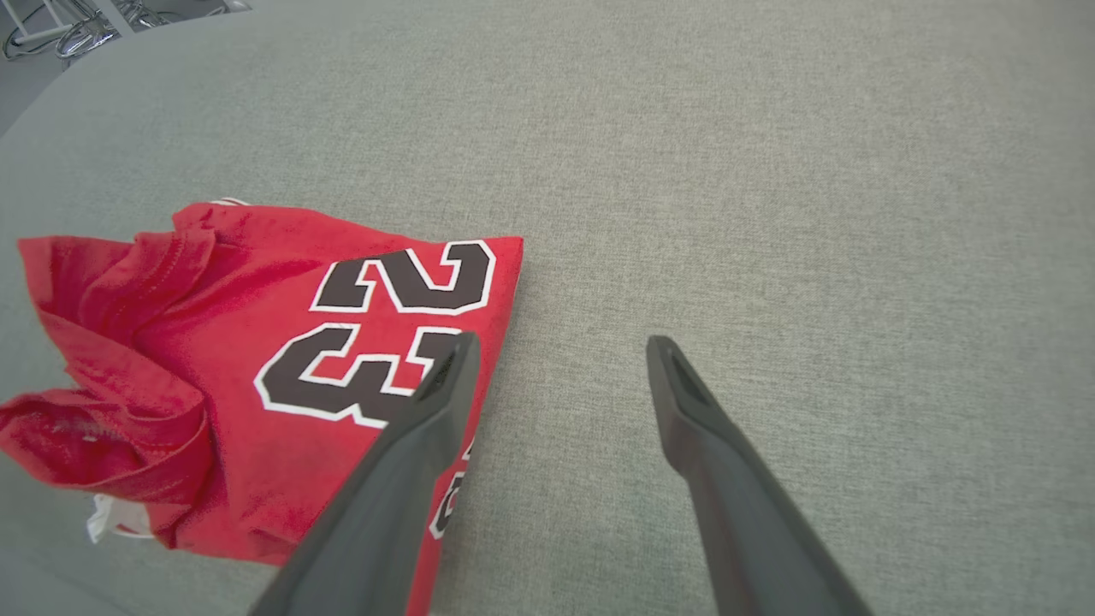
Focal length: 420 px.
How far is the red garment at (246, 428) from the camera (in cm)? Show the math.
True span ≈ 16.2 cm
Edges: (230, 557), (276, 207)
Span in pixels = √((276 − 230)² + (557 − 207)²) = 353 px
Distance = focal length × true span ÷ span in pixels = 420 × 16.2 ÷ 353 = 19.3 cm
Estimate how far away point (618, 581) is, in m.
0.167
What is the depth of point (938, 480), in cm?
15.7
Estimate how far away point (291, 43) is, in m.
0.349
